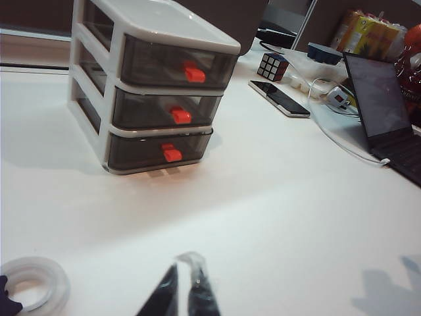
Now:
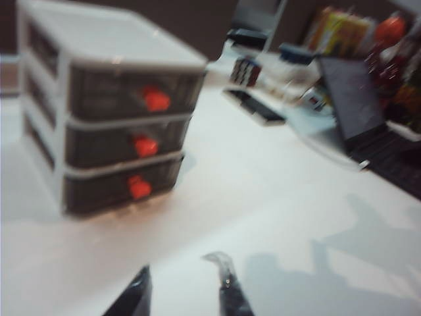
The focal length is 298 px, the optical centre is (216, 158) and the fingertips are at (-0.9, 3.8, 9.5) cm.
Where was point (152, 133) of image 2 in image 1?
[186, 105]
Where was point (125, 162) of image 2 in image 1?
[162, 128]
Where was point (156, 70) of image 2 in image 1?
[197, 47]
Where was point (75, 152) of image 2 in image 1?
[121, 113]
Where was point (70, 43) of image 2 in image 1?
[124, 17]
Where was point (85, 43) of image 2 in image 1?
[136, 18]
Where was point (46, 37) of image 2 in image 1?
[104, 10]
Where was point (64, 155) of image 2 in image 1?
[110, 115]
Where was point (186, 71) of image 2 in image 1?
[222, 51]
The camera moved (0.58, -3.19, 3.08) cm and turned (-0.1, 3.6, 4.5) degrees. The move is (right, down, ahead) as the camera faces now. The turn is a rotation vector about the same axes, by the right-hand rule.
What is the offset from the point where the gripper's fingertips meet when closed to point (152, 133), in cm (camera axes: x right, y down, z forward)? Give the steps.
Match in image 1: (186, 105)
Lens distortion: small
With the camera's turn undone = (186, 105) rotated by (0.1, -3.6, -4.5) degrees = (163, 107)
Parallax in y = 107 - 133 = -26 px
Pixels from centre = 107 - 158 = -51 px
Depth = (focal length * move down - pixels from centre * move ahead) / parallax = (298 * (-3.19) - (-51) * 3.08) / (-26) = (-950.62 - (-157.08)) / (-26) = -793.54 / (-26) = 30.5 cm
Right of the camera = (x - centre x) * depth / focal length = (152 - 216) * 30.5 / 298 = -6.6 cm
Down from the camera = (y - centre y) * depth / focal length = (133 - 158) * 30.5 / 298 = -2.6 cm
From the fingertips = (right, down, depth) - fingertips = (-6.6, -2.6, 30.5) - (-0.9, 3.8, 9.5) = (-5.7, -6.4, 21.0) cm
Would the fingertips close on that exact spot? no
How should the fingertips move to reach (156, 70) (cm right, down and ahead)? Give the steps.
Match in image 1: (197, 47)
Lens distortion: small
With the camera's turn undone = (197, 47) rotated by (0.1, -3.6, -4.5) degrees = (169, 48)
Parallax in y = 48 - 70 = -22 px
Pixels from centre = 48 - 158 = -110 px
Depth = (focal length * move down - pixels from centre * move ahead) / parallax = (298 * (-3.19) - (-110) * 3.08) / (-22) = (-950.62 - (-338.8)) / (-22) = -611.82 / (-22) = 27.8 cm
Right of the camera = (x - centre x) * depth / focal length = (156 - 216) * 27.8 / 298 = -5.6 cm
Down from the camera = (y - centre y) * depth / focal length = (70 - 158) * 27.8 / 298 = -8.2 cm
From the fingertips = (right, down, depth) - fingertips = (-5.6, -8.2, 27.8) - (-0.9, 3.8, 9.5) = (-4.7, -12.0, 18.3) cm
Would the fingertips close on that exact spot? no
